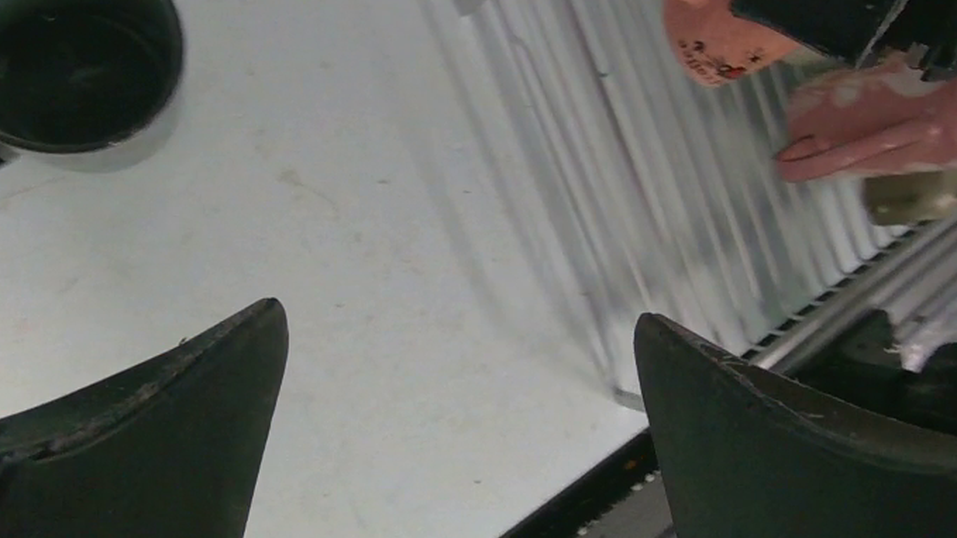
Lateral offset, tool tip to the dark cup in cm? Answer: left: 20.2 centimetres
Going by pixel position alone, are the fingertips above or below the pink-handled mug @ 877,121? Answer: below
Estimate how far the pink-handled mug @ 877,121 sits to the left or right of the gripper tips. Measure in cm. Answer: right: 27.4 centimetres
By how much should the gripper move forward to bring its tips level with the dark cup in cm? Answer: ~18.9 centimetres
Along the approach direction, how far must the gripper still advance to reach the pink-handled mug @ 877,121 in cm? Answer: ~23.6 centimetres
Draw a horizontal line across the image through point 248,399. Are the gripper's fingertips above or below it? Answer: above
